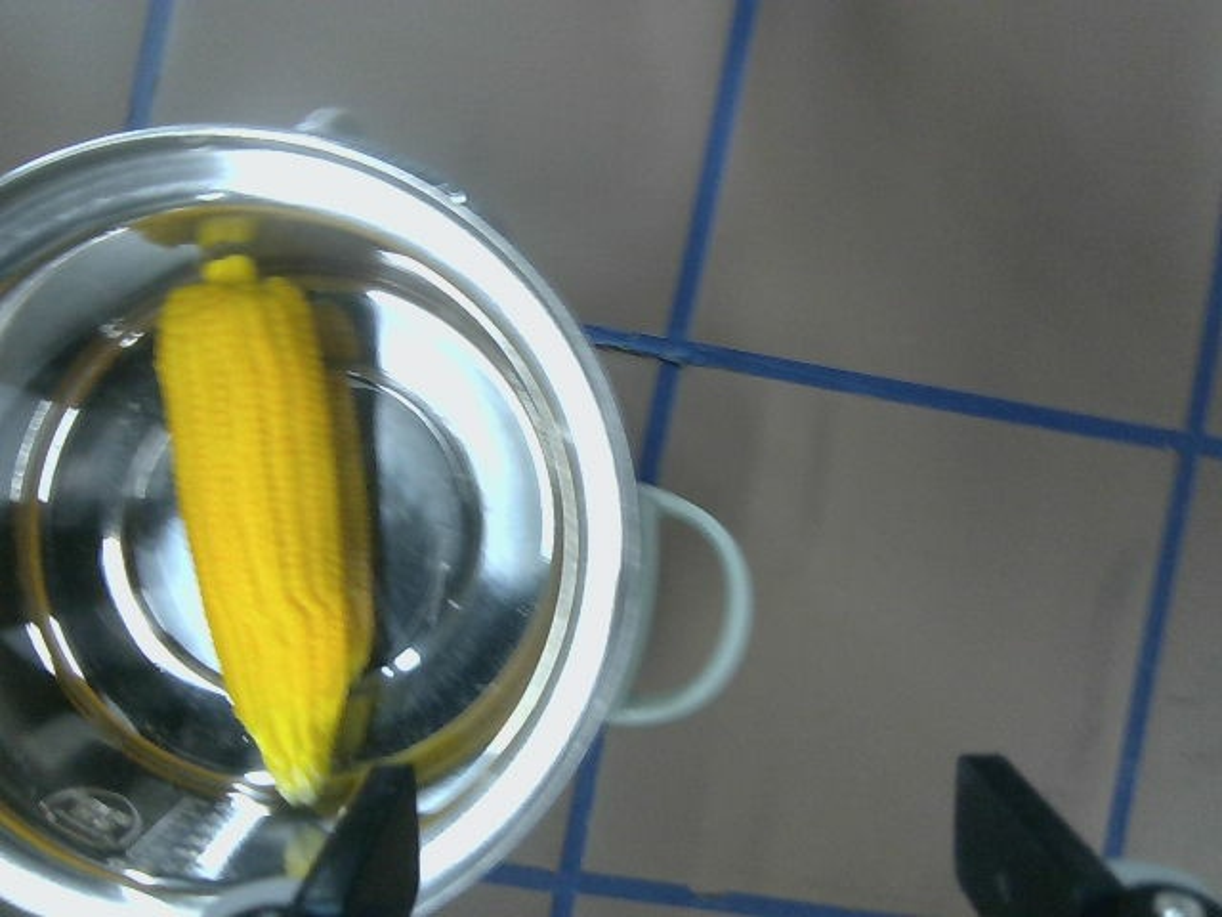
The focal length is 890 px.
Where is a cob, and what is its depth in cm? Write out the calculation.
Position in the image: (270, 482)
Opposite edges: (232, 257), (322, 788)
Apparent size = sqrt((322 - 232)^2 + (788 - 257)^2) = 539 px
Actual size: about 17.2 cm
Depth = focal length * actual size / apparent size = 890 * 17.2 / 539 = 28.4 cm
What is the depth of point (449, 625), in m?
0.320
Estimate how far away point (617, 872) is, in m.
0.390
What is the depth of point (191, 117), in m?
0.374
